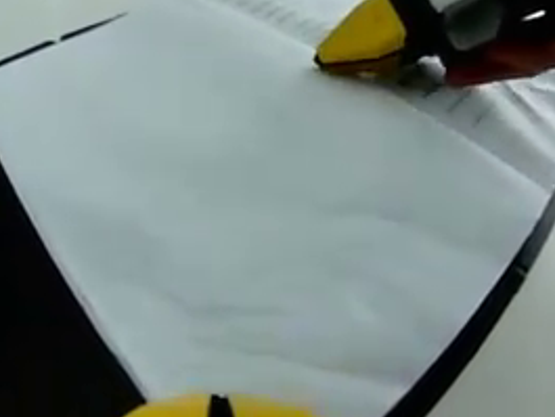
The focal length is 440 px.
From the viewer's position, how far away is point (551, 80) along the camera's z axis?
0.873ft

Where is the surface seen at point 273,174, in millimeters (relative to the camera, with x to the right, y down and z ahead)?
(-2, -14, 187)

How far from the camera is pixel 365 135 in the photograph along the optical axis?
0.208 meters

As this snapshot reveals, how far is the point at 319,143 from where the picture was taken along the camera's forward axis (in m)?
0.202

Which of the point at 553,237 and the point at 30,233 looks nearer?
the point at 30,233

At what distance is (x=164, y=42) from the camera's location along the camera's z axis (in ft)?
0.873

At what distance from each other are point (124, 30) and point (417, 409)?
0.941ft

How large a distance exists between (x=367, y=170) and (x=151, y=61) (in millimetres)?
148

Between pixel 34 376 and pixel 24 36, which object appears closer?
pixel 34 376

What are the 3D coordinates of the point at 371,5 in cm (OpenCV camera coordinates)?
(4.9, -9.8, 19.8)

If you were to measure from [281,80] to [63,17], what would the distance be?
0.679 feet

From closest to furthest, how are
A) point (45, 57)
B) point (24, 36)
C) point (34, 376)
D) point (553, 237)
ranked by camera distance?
point (34, 376), point (553, 237), point (45, 57), point (24, 36)

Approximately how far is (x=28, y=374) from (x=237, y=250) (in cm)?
8.6

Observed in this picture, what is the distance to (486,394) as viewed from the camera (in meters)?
0.130

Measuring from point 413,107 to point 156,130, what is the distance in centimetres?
13.5

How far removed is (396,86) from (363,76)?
0.067ft

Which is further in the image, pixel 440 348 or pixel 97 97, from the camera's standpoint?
pixel 97 97

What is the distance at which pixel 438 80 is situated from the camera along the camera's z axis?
0.248 metres

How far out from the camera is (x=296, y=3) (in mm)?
314

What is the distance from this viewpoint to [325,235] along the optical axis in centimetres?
16.7

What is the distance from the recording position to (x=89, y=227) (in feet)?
0.534

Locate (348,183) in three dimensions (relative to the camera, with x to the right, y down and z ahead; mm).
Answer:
(30, -11, 186)

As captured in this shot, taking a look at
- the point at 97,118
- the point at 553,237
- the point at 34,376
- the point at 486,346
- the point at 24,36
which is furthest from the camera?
the point at 24,36
